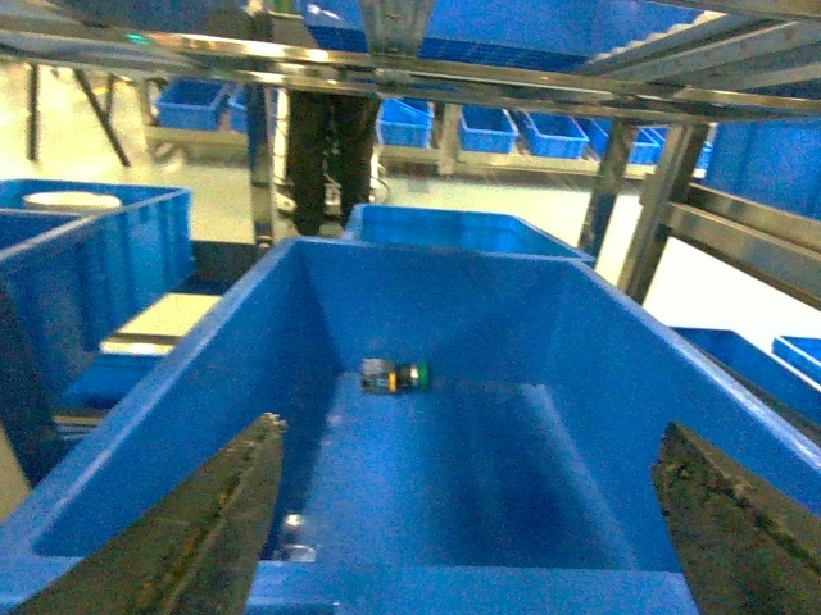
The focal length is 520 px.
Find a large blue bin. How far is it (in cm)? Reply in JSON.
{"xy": [375, 223], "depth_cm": 101.3}
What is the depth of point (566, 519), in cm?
45.1
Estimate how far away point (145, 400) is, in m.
0.255
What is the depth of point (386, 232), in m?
1.021
